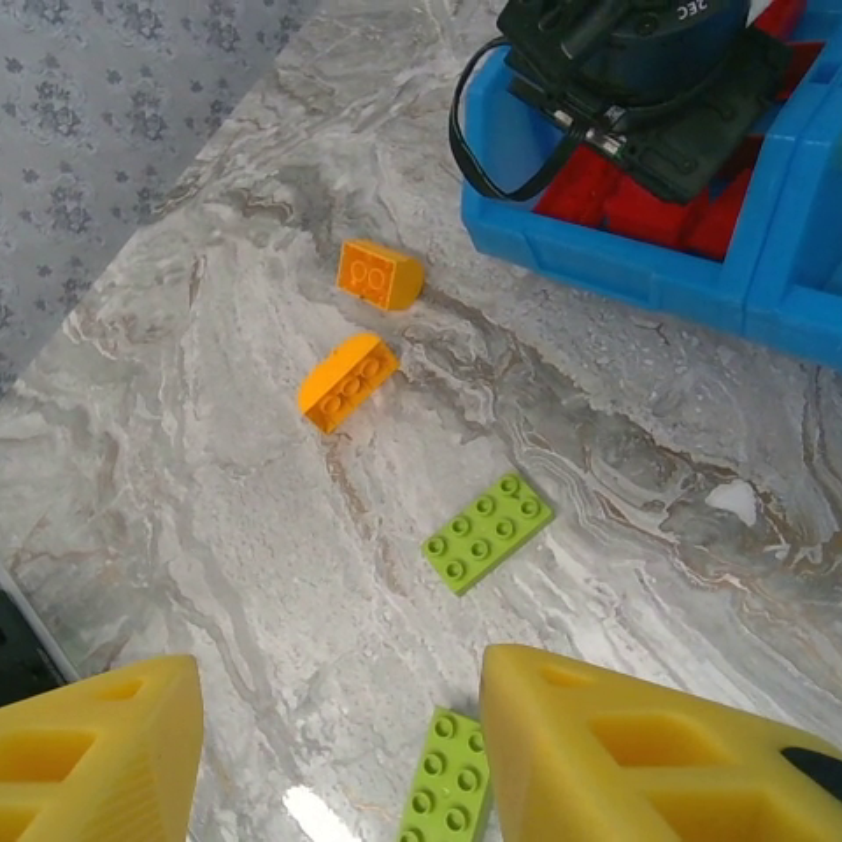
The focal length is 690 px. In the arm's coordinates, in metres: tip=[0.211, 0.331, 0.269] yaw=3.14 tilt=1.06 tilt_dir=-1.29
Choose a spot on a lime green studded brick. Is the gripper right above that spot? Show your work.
Lime green studded brick: at (511, 513)
Spot straight below the gripper: (609, 784)
Error right in the image: about -0.019 m
Error up in the image: about 0.121 m
Image right, in the arm's axes = (cos(yaw), sin(yaw)) = (cos(3.14), sin(3.14)) = (-1.000, 0.002)
Image up, in the arm's axes = (-sin(yaw), cos(yaw)) = (-0.002, -1.000)
Move = error right * image right + error up * image up = -0.019 * (-1.000, 0.002) + 0.121 * (-0.002, -1.000) = (0.019, -0.121) m
Goal = tip + move = (0.211, 0.331) + (0.019, -0.121) = (0.230, 0.210) m
Distance to move = sqrt(0.019^2 + (-0.121)^2) = 0.122 m
Lined up (within 0.02 m)? 0.122 >= 0.02, so no
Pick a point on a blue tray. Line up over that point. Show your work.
Blue tray: at (804, 279)
Spot straight below the gripper: (609, 784)
Error right in the image: about 0.128 m
Error up in the image: about 0.183 m
Image right, in the arm's axes = (cos(yaw), sin(yaw)) = (cos(3.14), sin(3.14)) = (-1.000, 0.002)
Image up, in the arm's axes = (-sin(yaw), cos(yaw)) = (-0.002, -1.000)
Move = error right * image right + error up * image up = 0.128 * (-1.000, 0.002) + 0.183 * (-0.002, -1.000) = (-0.128, -0.183) m
Goal = tip + move = (0.211, 0.331) + (-0.128, -0.183) = (0.083, 0.148) m
Distance to move = sqrt((-0.128)^2 + (-0.183)^2) = 0.223 m
Lined up already (within 0.02 m)? 0.223 >= 0.02, so no
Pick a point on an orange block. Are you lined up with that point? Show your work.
Orange block: at (362, 360)
Spot straight below the gripper: (609, 784)
Error right in the image: about -0.084 m
Error up in the image: about 0.222 m
Image right, in the arm's axes = (cos(yaw), sin(yaw)) = (cos(3.14), sin(3.14)) = (-1.000, 0.002)
Image up, in the arm's axes = (-sin(yaw), cos(yaw)) = (-0.002, -1.000)
Move = error right * image right + error up * image up = -0.084 * (-1.000, 0.002) + 0.222 * (-0.002, -1.000) = (0.084, -0.222) m
Goal = tip + move = (0.211, 0.331) + (0.084, -0.222) = (0.295, 0.109) m
Distance to move = sqrt(0.084^2 + (-0.222)^2) = 0.237 m
Lined up (within 0.02 m)? 0.237 >= 0.02, so no
